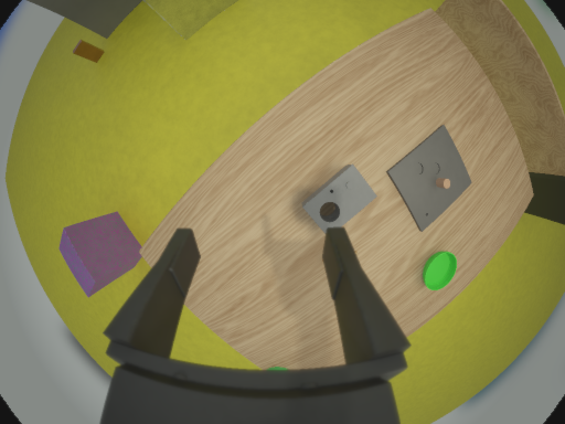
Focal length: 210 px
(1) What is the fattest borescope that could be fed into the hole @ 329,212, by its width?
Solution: 3.4 cm.
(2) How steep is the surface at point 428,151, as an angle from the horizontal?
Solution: 0 degrees.
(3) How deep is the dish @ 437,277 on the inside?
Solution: 2.2 cm.
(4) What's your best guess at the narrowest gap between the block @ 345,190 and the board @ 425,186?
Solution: 5.4 cm.
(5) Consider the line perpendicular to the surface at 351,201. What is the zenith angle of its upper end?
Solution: 0 degrees.
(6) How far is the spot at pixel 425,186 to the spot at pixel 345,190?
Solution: 18.3 cm.
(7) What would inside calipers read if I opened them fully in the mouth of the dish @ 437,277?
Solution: 9.2 cm.
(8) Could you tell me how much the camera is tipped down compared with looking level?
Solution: 78 degrees.
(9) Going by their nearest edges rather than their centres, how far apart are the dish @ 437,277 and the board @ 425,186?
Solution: 6.7 cm.
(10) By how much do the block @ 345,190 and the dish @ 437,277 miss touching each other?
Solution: 20.9 cm.
